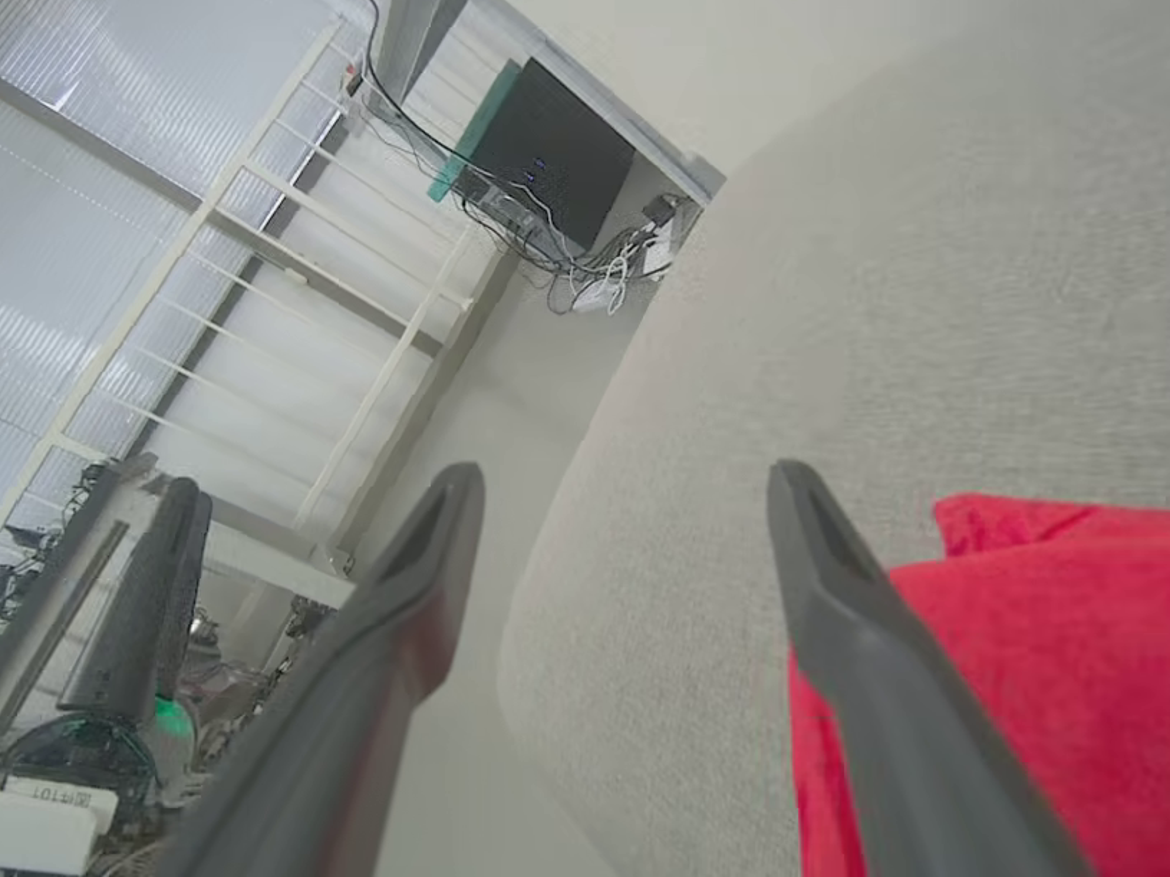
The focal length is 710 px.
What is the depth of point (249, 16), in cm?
240.8
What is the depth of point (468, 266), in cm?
283.2
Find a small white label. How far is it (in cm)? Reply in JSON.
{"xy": [56, 793], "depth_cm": 21.2}
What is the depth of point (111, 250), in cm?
236.1
